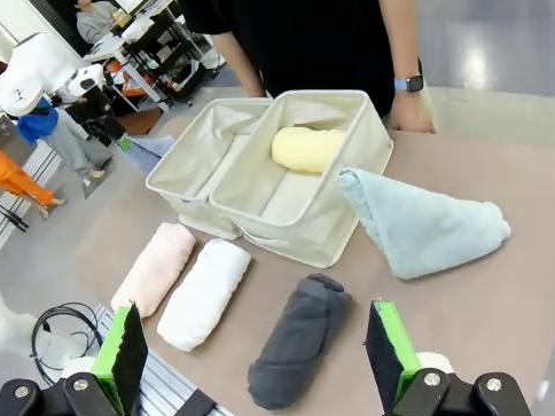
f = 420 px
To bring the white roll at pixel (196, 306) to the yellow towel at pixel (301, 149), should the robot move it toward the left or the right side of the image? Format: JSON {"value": "right"}
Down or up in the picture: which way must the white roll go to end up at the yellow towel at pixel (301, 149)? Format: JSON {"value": "up"}
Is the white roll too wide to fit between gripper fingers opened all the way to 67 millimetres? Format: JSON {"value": true}
